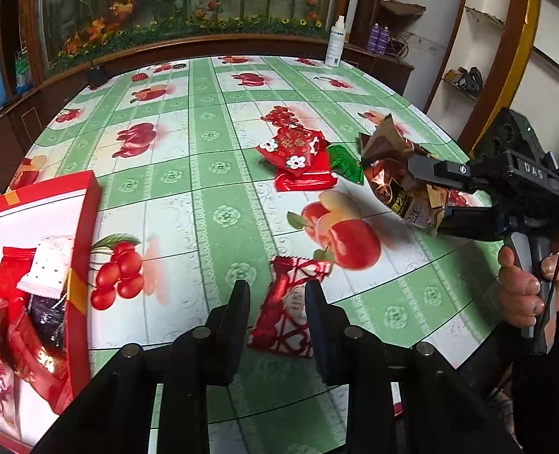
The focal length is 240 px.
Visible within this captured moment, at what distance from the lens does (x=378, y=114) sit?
40.2 cm

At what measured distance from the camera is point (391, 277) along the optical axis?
18.8 cm

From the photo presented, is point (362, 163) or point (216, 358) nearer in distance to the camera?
point (216, 358)

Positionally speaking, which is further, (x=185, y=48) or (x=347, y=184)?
(x=185, y=48)

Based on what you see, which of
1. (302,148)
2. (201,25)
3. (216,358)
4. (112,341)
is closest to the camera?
(216,358)

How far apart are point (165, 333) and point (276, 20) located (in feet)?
5.052

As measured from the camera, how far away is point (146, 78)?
17.01 inches

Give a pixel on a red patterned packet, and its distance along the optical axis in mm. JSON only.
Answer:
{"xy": [288, 308], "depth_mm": 162}

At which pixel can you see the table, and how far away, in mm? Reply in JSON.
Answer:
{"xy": [210, 187], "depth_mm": 225}

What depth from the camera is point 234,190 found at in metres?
0.226

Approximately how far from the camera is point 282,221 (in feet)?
0.688

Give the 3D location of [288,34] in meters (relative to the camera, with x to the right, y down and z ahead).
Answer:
(0.056, -1.127, 1.086)

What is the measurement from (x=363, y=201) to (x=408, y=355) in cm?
19.3

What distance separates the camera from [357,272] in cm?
18.7

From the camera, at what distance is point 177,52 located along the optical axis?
91.9 cm

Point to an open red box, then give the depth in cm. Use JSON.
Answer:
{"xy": [85, 249], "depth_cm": 15.2}

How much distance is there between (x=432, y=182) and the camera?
137 mm

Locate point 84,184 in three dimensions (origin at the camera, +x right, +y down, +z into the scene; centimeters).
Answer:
(-20.0, -4.3, 18.6)

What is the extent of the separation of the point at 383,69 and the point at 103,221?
1.699m

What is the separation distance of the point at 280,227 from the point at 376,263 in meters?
0.089

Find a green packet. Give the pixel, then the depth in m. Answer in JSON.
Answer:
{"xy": [343, 163], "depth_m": 0.248}
